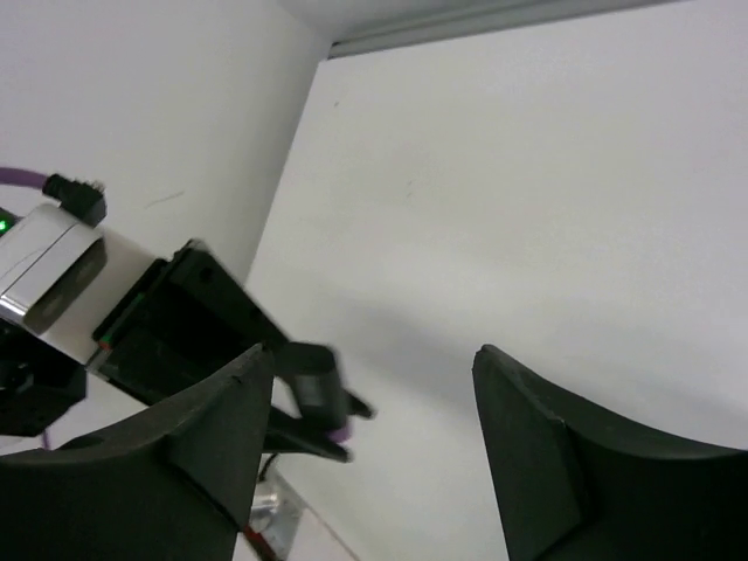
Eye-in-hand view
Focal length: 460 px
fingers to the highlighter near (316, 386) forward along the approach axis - 1.0 centimetres
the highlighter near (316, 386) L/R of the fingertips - left
